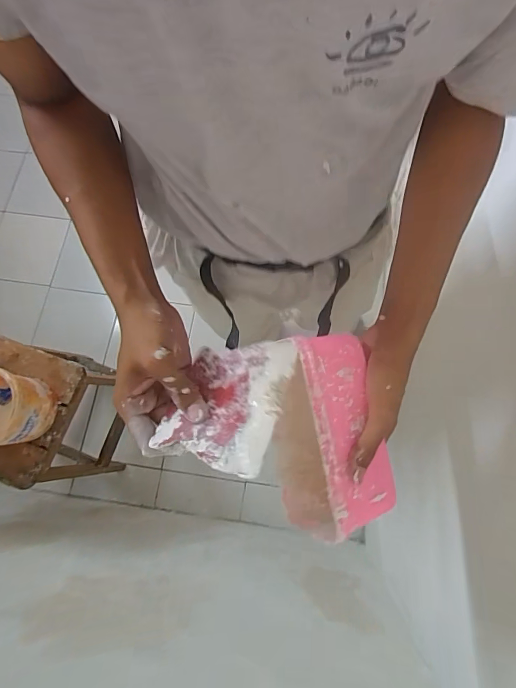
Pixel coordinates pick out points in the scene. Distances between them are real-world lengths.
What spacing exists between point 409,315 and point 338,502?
0.181 meters

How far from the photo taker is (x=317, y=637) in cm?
78.4

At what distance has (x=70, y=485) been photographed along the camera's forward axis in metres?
1.444

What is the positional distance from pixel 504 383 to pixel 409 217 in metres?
0.285

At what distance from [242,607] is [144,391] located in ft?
2.164

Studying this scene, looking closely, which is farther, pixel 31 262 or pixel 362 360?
pixel 31 262

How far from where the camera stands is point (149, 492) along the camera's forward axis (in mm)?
1398

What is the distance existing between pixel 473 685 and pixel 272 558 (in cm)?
44.4

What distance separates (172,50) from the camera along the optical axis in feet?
0.679

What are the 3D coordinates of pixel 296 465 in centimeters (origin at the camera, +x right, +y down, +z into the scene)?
(4.4, 13.1, 44.2)

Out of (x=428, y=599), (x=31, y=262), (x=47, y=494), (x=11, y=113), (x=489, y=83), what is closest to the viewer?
(x=489, y=83)

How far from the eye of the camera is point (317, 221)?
0.387m

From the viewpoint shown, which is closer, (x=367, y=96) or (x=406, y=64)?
(x=406, y=64)

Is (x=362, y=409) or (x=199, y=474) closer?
(x=362, y=409)

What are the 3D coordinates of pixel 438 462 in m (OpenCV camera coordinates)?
(0.334, 0.213, 0.716)

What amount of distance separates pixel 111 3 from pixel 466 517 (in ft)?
2.348

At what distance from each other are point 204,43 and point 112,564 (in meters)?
0.968

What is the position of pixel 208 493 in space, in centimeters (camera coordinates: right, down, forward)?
(-15.7, 48.8, 136.9)

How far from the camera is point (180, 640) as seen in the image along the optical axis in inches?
29.16

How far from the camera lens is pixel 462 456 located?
0.625 m

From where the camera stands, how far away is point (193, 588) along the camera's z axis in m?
0.829

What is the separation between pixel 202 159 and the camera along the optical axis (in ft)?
1.043

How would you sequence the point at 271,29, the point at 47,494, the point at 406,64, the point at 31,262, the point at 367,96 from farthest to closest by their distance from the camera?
the point at 31,262
the point at 47,494
the point at 367,96
the point at 406,64
the point at 271,29
